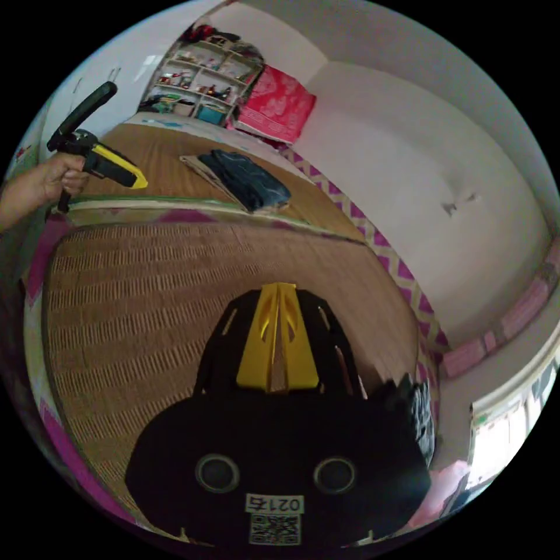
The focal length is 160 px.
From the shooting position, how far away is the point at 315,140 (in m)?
1.731

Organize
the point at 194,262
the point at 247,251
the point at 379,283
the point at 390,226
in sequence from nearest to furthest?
1. the point at 194,262
2. the point at 247,251
3. the point at 379,283
4. the point at 390,226

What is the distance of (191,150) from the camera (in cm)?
63.4

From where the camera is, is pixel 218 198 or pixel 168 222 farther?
pixel 218 198

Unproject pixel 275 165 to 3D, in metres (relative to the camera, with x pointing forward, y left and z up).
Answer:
(1.348, 0.062, 1.130)

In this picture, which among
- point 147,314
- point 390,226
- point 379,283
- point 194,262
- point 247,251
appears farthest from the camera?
point 390,226

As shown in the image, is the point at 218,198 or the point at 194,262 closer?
the point at 194,262

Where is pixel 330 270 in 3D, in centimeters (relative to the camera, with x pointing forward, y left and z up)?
(67.9, -20.2, 5.8)

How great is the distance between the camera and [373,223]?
154.2cm

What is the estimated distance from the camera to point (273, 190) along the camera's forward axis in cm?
60.5

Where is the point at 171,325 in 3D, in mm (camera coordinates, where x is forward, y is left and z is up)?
(238, 185, -68)

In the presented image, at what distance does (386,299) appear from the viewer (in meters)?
0.953

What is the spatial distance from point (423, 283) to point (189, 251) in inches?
73.59

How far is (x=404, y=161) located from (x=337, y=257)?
1578mm

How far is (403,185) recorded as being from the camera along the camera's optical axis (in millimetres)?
1252

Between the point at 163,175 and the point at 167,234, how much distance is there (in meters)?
0.313

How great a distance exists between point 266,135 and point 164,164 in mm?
2058

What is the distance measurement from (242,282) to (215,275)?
6.6cm

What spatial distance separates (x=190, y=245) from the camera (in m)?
0.350

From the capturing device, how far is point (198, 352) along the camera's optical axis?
0.794ft

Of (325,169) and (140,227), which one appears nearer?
(140,227)

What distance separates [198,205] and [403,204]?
5.938 ft

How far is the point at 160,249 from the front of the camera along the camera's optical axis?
295mm
